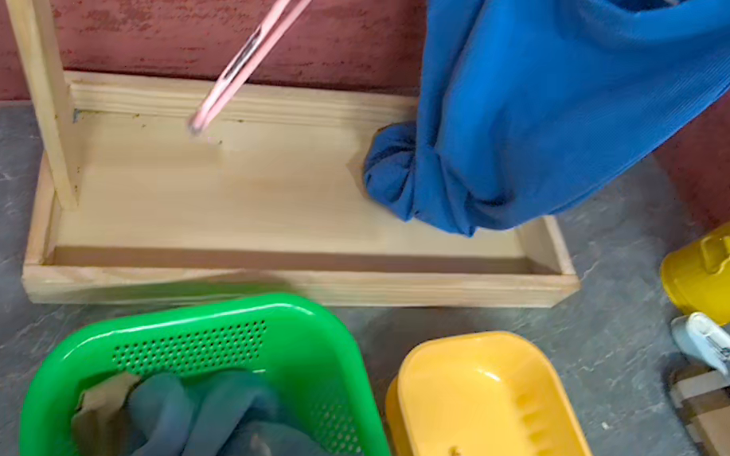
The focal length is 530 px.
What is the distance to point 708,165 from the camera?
862 mm

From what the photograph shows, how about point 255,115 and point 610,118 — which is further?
point 255,115

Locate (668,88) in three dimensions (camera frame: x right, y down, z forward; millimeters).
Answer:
(201, -92, 417)

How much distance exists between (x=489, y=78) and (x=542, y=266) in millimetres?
245

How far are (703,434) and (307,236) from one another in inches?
17.54

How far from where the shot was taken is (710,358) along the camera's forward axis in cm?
69.7

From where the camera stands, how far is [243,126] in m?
0.640

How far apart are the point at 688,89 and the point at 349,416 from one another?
327 mm

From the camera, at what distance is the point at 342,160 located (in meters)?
0.669

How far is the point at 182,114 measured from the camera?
1.988ft

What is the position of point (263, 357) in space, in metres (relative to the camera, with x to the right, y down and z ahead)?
(-0.101, 0.115, 0.508)

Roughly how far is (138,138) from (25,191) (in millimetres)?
135

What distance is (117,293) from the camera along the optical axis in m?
0.478

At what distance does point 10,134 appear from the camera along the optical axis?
0.534 meters

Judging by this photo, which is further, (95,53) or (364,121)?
(364,121)

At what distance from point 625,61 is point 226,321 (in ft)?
1.184

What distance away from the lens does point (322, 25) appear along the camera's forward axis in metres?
0.622

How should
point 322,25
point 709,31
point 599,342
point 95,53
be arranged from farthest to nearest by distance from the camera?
1. point 599,342
2. point 322,25
3. point 95,53
4. point 709,31

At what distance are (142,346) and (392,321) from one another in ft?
0.900

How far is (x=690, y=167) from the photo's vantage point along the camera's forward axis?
2.903 feet

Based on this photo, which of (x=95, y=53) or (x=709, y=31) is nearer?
(x=709, y=31)

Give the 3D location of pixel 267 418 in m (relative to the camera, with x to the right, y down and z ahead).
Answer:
(-0.090, 0.156, 0.476)

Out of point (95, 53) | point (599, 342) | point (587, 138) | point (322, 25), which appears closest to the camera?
point (587, 138)
